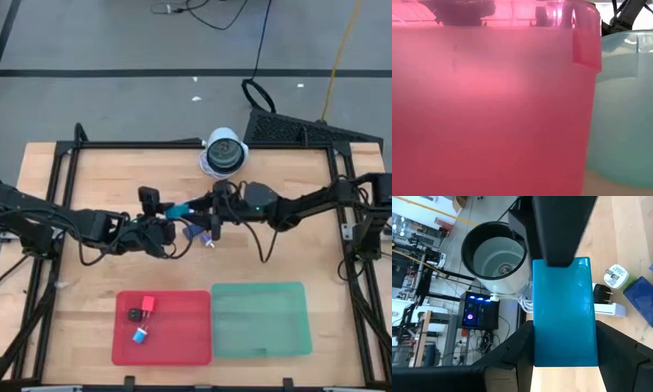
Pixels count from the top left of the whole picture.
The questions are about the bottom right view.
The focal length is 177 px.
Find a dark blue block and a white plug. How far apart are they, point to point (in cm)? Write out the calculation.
Dark blue block: at (651, 302), depth ≈ 22.0 cm
White plug: at (616, 277), depth ≈ 24.2 cm
Offset in the image plane ≈ 4.8 cm
Depth offset = 24.2 − 22.0 = 2.2 cm
Distance = √(offset in the image plane² + depth offset²) = √(4.8² + 2.2²) = 5.3 cm
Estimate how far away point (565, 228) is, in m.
0.075
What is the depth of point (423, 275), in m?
2.542
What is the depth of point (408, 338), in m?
2.524
